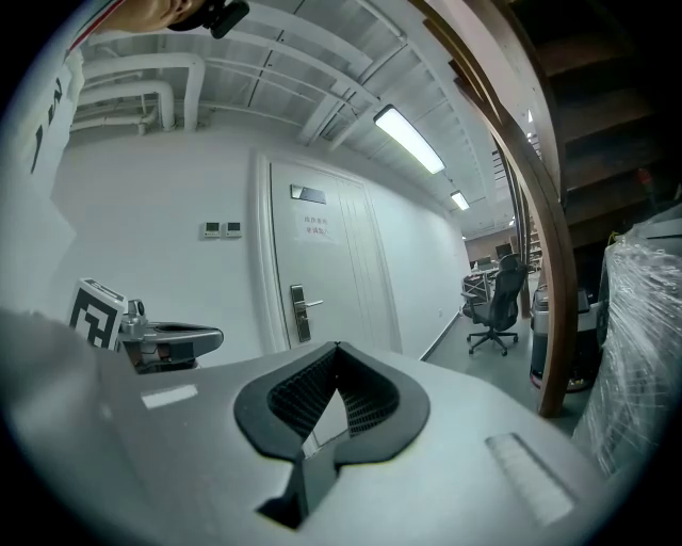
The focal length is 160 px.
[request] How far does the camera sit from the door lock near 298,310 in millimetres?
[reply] 868mm
